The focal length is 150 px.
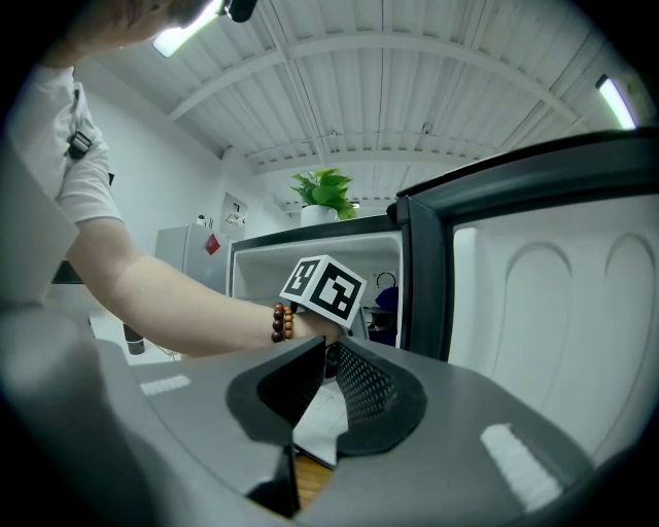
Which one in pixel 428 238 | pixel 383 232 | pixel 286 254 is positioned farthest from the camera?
pixel 286 254

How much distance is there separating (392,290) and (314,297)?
0.548 ft

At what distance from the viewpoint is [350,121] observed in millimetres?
1502

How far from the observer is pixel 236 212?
6.634 feet

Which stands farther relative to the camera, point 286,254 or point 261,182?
point 261,182

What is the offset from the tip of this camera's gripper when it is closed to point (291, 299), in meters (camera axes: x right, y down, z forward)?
(-0.040, -0.008, 0.066)

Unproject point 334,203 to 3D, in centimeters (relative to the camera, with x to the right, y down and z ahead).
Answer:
(0.4, -13.4, 35.5)

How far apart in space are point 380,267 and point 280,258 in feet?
0.779

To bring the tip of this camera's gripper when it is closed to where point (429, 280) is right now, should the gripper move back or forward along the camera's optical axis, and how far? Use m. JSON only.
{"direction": "back", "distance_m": 0.019}

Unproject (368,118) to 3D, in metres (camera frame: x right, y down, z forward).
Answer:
(0.416, -1.661, 1.433)

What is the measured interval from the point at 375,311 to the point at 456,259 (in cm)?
15.9

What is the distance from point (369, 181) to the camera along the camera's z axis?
2.800 meters

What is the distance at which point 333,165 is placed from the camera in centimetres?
214.0

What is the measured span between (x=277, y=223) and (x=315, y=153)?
1.682 metres

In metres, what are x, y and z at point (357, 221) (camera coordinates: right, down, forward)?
(0.030, -0.046, 0.184)

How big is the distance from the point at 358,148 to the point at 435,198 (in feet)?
8.152

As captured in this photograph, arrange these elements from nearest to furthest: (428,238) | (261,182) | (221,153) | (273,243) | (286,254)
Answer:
(428,238), (273,243), (286,254), (221,153), (261,182)

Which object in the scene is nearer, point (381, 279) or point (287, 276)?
point (381, 279)

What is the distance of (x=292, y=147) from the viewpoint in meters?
1.984

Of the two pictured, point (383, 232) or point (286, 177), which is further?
point (286, 177)

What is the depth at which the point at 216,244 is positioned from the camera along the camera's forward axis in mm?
1303

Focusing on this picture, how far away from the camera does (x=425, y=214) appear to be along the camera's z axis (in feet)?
0.301

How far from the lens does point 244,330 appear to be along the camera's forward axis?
0.468ft

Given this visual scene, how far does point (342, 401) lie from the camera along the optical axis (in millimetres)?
344

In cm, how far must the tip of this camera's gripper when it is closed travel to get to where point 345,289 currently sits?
7.9

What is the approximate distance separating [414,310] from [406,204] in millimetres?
78

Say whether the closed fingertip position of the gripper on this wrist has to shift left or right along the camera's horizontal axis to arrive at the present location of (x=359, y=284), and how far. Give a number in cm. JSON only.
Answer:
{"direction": "right", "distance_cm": 4.1}
